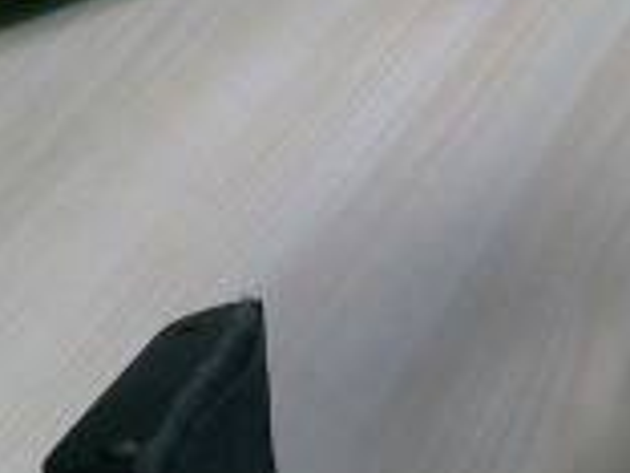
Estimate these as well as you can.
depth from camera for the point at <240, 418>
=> 9.0 cm
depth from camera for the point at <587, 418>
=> 14.2 cm
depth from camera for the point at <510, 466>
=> 13.9 cm
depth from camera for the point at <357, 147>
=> 18.2 cm
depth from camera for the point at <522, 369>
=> 14.9 cm
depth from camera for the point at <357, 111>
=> 18.8 cm
